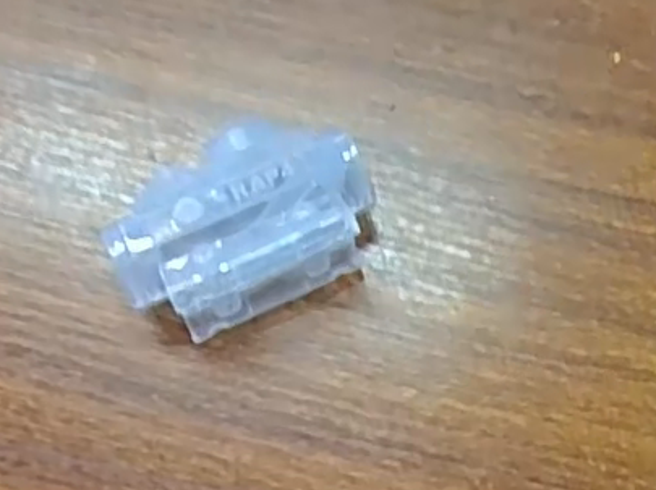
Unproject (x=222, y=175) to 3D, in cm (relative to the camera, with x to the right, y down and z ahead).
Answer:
(-2.7, -1.8, 25.8)

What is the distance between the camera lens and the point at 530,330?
262 millimetres

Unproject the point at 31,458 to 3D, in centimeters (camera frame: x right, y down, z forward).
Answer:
(-7.7, 5.6, 26.0)

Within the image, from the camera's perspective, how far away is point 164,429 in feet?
0.852

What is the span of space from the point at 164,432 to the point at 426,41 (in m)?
0.139

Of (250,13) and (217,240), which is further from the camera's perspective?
(250,13)

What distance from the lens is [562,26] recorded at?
0.963 ft

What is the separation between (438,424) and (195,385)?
0.218ft

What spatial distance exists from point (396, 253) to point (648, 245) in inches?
2.90

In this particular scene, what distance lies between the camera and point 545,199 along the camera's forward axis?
10.83 inches

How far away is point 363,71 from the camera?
0.957ft

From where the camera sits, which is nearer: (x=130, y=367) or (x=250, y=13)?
(x=130, y=367)

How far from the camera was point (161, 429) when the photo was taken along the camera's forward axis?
0.852ft

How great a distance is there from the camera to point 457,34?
294 mm

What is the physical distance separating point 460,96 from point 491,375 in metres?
0.086

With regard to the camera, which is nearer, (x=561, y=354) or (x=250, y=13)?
(x=561, y=354)

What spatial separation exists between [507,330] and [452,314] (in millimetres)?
16

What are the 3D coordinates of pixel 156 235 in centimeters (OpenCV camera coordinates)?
(-4.3, -0.2, 24.7)

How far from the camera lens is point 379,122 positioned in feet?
0.936

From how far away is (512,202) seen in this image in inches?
10.83

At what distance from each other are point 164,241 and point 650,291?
0.134 metres
